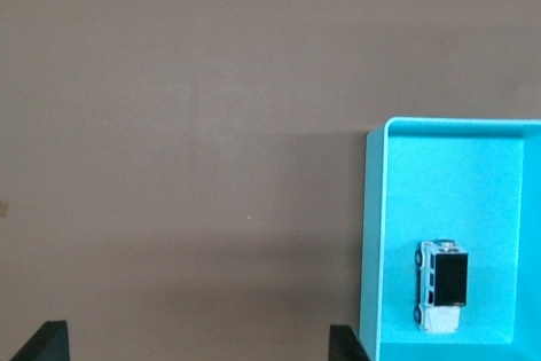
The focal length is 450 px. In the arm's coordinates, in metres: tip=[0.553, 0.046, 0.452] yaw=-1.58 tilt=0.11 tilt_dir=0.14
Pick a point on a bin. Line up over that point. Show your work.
Bin: pixel (371, 241)
Spot straight below the gripper: (226, 214)
Offset right in the image ≈ 0.187 m
Offset up in the image ≈ -0.031 m
Image right, in the arm's axes = (cos(yaw), sin(yaw)) = (cos(-1.58), sin(-1.58)) = (-0.009, -1.000)
Image up, in the arm's axes = (-sin(yaw), cos(yaw)) = (1.000, -0.009)
Move = offset right · image right + offset up · image up = 0.187 · (-0.009, -1.000) + (-0.031) · (1.000, -0.009) = (-0.033, -0.187) m
Goal = tip + move = (0.553, 0.046) + (-0.033, -0.187) = (0.520, -0.141) m
Distance to move = √((-0.033)² + (-0.187)²) = 0.190 m
Lined up before moving (within 0.02 m)? 0.190 ≥ 0.02, so no
